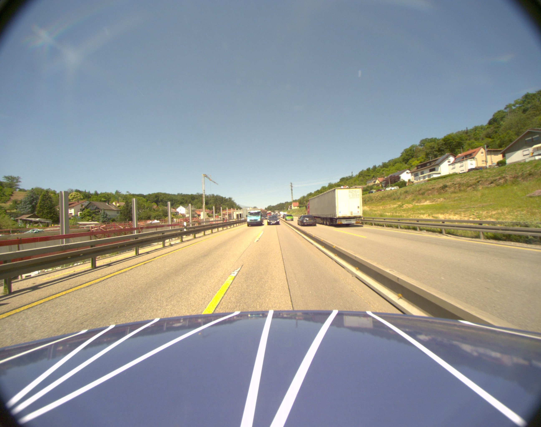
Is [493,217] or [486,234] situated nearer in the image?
[486,234]

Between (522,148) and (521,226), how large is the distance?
68190mm

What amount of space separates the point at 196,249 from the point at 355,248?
25.3 ft

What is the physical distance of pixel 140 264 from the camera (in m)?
6.93

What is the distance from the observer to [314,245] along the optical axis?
9.00m

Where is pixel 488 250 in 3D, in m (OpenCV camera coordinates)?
(8.46, 1.35, 7.40)

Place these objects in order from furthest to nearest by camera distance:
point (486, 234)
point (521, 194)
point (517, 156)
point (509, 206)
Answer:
point (517, 156)
point (521, 194)
point (509, 206)
point (486, 234)

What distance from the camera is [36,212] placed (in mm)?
75926

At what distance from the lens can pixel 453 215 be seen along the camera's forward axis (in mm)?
20379

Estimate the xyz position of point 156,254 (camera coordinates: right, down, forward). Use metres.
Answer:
(-5.31, 1.81, 8.79)

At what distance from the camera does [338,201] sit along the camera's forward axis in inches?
701

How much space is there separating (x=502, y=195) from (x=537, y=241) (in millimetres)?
28044

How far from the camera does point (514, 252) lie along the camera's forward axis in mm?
6798

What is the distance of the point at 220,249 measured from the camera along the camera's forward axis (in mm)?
9362

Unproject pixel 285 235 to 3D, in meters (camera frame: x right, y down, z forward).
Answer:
(1.02, 1.51, 14.24)

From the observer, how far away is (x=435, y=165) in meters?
72.4

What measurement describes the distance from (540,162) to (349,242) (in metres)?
46.7

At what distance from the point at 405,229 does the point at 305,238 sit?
29.9 ft

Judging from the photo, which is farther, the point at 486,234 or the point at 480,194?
the point at 480,194

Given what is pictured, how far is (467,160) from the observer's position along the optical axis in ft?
194

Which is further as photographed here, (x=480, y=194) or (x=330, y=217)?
(x=480, y=194)

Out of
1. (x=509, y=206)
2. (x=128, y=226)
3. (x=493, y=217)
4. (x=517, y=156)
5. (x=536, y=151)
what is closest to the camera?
(x=493, y=217)

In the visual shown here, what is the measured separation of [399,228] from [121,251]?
17903mm
